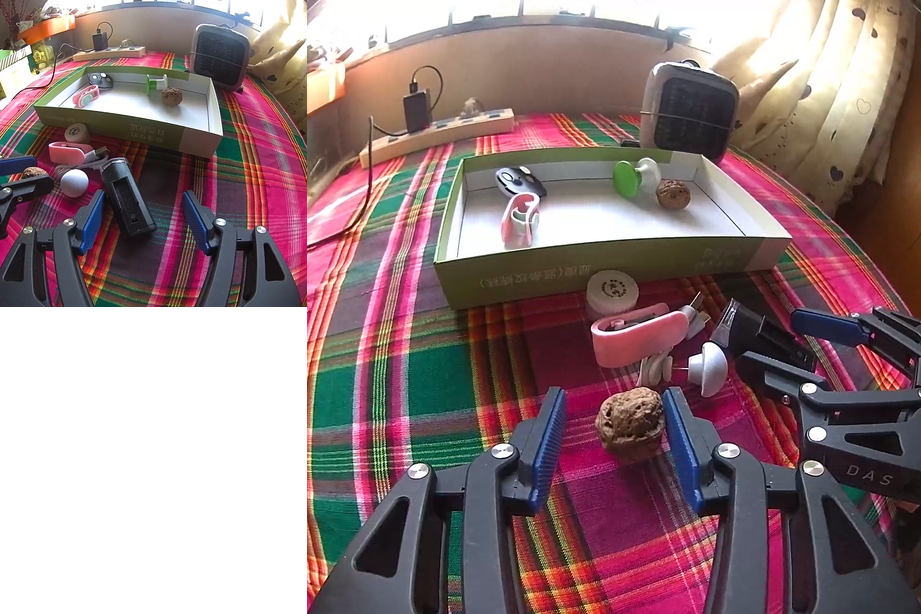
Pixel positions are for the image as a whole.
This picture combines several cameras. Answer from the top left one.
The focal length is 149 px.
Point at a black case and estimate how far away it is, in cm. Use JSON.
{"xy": [128, 206], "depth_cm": 10.0}
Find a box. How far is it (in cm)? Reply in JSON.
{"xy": [119, 121], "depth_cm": 14.2}
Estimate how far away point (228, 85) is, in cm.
23.3
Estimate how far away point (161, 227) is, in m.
0.108
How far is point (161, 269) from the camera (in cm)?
8.7
